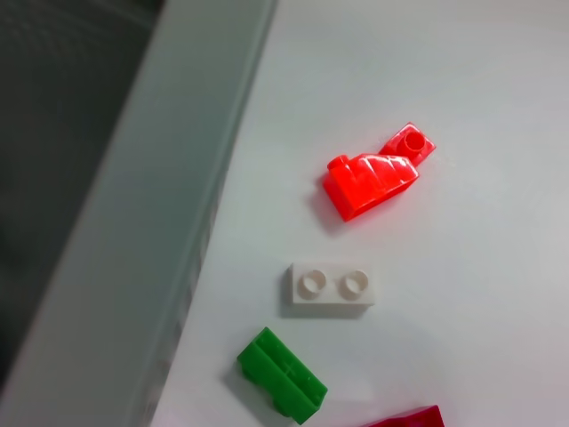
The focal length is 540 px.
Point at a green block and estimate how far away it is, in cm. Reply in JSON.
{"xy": [281, 383], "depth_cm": 18.7}
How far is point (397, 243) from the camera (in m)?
0.221
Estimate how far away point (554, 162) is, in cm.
24.1
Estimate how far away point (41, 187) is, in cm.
20.5
